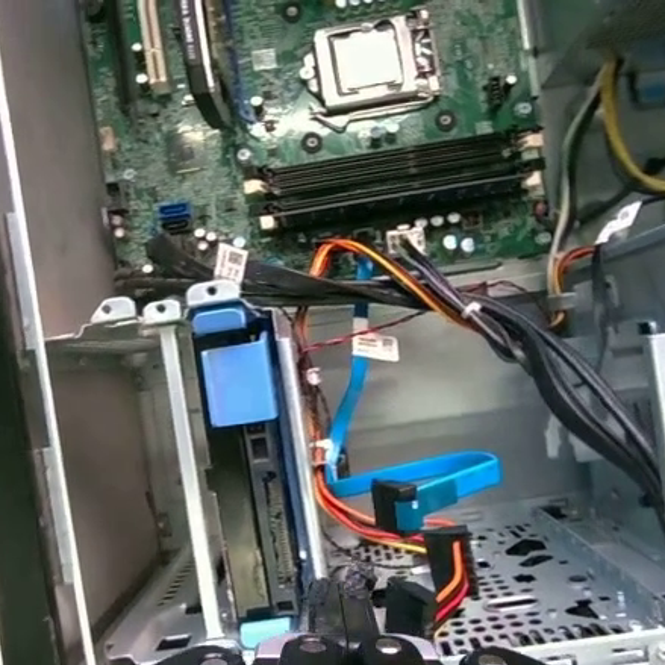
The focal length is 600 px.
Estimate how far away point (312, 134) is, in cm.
33.3
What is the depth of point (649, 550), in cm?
26.8
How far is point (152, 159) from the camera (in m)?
0.338
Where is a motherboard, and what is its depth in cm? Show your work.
Location: (267, 128)
Edge pixels: (98, 135), (539, 131)
Span in the image = √((539 − 98)² + (135 − 131)²) = 441 px
Actual span ≈ 24.1 cm
Depth = focal length × actual span / span in the image = 600 × 24.1 / 441 = 32.8 cm
